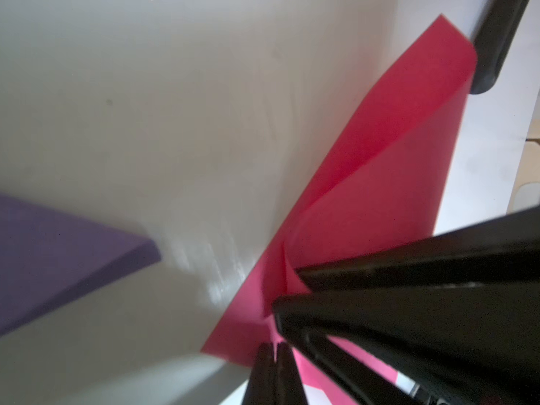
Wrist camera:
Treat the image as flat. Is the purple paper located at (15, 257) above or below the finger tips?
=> Above.
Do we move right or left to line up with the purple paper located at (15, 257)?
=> Left.
